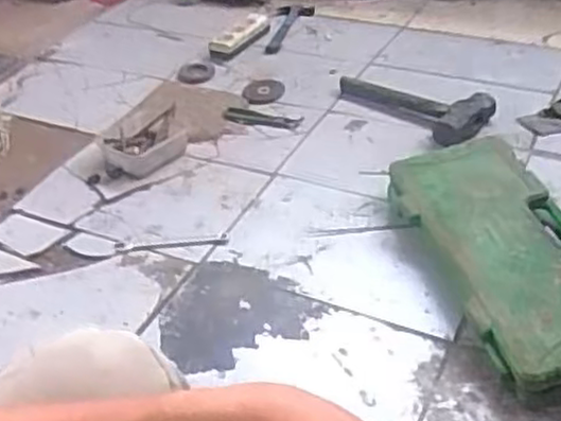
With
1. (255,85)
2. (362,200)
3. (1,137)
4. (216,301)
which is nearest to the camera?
(216,301)

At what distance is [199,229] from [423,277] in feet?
1.243

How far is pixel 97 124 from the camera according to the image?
5.085 feet

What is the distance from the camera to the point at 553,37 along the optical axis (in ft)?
5.789

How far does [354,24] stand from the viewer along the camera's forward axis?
1882 millimetres

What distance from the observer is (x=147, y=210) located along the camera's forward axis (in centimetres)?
132.3

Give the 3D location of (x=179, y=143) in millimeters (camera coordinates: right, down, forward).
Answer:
(-192, -127, 1435)

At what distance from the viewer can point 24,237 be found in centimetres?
127.9

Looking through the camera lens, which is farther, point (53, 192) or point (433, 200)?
point (53, 192)

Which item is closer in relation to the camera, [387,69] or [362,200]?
[362,200]

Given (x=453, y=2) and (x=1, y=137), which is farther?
(x=453, y=2)

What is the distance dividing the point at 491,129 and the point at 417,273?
1.407 feet

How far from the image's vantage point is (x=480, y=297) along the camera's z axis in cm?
103.5

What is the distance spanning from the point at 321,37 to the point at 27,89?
2.288ft

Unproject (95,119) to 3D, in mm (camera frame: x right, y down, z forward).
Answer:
(-390, -193, 1588)

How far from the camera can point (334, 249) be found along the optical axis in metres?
1.225

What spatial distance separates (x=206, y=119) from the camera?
1.565 meters

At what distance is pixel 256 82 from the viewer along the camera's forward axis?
5.519 feet

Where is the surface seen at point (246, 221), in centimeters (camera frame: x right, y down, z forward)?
(-5.8, 1.8, 130.1)

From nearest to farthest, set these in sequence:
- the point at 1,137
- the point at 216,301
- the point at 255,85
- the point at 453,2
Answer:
1. the point at 216,301
2. the point at 1,137
3. the point at 255,85
4. the point at 453,2

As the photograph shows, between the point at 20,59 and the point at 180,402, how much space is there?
1.705 m

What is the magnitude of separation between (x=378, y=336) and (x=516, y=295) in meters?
0.196

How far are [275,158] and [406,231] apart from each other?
33.2 cm
